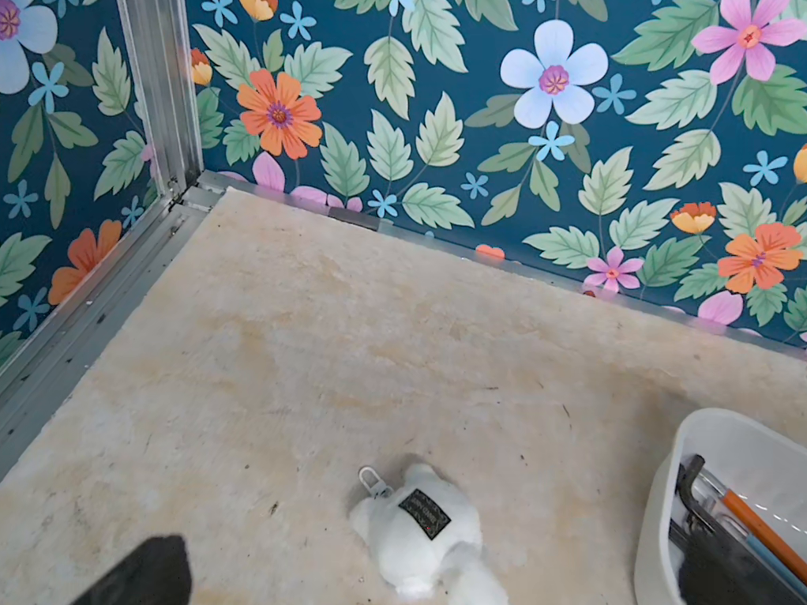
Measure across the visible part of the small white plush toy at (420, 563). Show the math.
Actual size ≈ 6.2 cm
Opposite edges: (388, 583), (480, 527)
Apparent size = √((480 − 388)² + (583 − 527)²) = 108 px
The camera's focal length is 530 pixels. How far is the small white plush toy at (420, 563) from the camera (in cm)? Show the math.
Distance from the camera = focal length × actual size / apparent size = 530 × 6.2 / 108 = 30.4 cm
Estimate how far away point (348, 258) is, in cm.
52.1
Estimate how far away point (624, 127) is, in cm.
46.8
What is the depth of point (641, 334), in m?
0.533
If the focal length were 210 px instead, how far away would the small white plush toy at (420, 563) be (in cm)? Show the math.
Distance from the camera = focal length × actual size / apparent size = 210 × 6.2 / 108 = 12.1 cm
